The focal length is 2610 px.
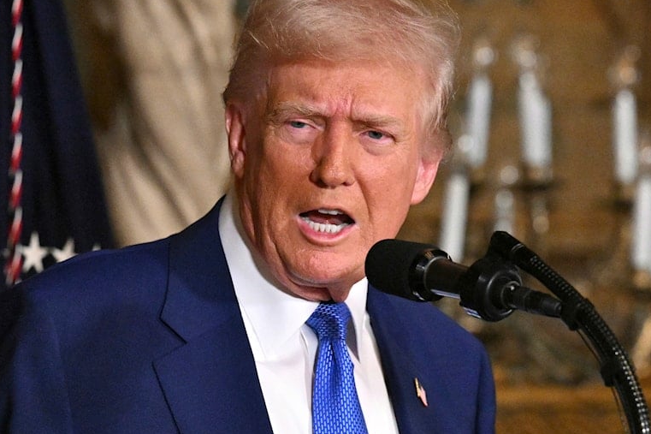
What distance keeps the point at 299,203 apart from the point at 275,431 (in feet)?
1.16

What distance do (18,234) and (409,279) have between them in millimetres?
2303

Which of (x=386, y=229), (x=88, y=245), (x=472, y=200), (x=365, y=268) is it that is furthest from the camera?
(x=472, y=200)

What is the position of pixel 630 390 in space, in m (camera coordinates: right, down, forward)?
(0.37, 0.21, 3.21)

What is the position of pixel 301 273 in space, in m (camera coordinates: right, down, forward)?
(-0.04, 0.09, 4.02)

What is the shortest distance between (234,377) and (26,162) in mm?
1700

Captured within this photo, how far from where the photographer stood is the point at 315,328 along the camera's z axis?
166 inches

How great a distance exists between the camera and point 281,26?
4.08m

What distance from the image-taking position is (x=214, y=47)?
657 cm

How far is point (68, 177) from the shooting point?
5637 millimetres

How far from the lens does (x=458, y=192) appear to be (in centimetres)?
831

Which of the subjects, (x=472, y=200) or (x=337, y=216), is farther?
(x=472, y=200)

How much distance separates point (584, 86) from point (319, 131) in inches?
333

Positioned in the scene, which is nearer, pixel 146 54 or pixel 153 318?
pixel 153 318

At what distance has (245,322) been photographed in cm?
417

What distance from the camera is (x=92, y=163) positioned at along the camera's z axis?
575 centimetres

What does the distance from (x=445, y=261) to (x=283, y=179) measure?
2.52 ft

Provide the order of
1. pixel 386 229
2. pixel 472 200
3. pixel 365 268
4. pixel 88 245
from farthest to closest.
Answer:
pixel 472 200 > pixel 88 245 > pixel 386 229 > pixel 365 268

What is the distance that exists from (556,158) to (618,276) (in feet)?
8.61

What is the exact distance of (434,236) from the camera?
11868mm

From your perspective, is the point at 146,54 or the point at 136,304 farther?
the point at 146,54

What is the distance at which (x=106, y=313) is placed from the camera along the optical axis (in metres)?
3.97

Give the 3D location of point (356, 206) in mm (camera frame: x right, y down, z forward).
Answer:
(47, -16, 4013)
